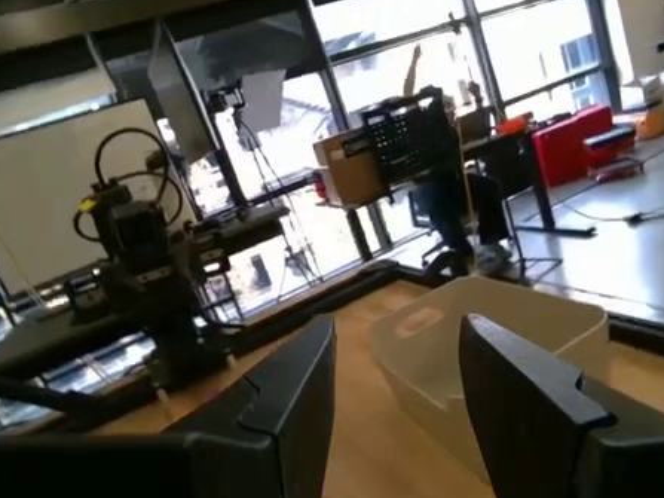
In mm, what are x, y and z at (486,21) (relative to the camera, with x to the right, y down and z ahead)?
(1346, -1977, 4130)

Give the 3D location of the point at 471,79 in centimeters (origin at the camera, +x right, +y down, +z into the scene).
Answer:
(119.4, -144.5, 406.6)

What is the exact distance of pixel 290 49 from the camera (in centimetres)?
362.8

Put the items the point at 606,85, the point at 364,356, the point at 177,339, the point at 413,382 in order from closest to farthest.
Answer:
1. the point at 413,382
2. the point at 364,356
3. the point at 177,339
4. the point at 606,85

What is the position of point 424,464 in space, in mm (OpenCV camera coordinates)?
(74, 172, 381)

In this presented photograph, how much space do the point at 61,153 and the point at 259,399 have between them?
267.3 cm

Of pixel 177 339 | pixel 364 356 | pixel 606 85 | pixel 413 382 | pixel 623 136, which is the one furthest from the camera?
pixel 606 85

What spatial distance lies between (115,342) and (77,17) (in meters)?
2.785

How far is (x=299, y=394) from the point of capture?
6.8 cm

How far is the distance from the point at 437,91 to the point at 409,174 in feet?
1.481

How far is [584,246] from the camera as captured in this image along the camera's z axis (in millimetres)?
2917

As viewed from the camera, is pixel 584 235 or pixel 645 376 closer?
pixel 645 376

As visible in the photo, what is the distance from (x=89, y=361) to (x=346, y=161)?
1.685 meters

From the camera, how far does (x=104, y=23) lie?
10.259 feet

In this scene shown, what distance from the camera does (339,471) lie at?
1.344 feet

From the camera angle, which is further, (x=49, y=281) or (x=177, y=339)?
(x=49, y=281)

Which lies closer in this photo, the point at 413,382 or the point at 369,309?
the point at 413,382

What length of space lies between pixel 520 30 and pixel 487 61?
19.03 inches

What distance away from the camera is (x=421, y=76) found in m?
3.999

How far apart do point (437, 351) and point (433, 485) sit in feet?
0.531

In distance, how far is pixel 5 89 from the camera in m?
2.990

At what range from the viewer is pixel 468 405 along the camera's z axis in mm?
97

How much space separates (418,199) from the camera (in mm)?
2921
